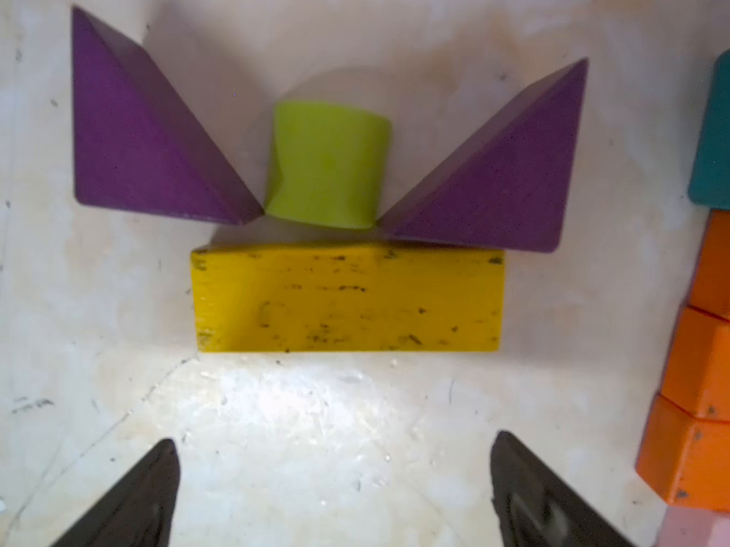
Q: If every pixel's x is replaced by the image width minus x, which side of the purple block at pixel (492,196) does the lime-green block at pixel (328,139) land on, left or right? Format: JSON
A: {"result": "right"}
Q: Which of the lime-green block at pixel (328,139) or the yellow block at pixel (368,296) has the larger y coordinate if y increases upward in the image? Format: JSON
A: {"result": "the lime-green block"}
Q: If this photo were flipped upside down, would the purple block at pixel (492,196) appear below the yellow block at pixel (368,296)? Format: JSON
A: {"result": "yes"}
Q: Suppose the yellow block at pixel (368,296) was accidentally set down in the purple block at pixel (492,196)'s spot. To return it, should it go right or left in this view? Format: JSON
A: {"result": "left"}
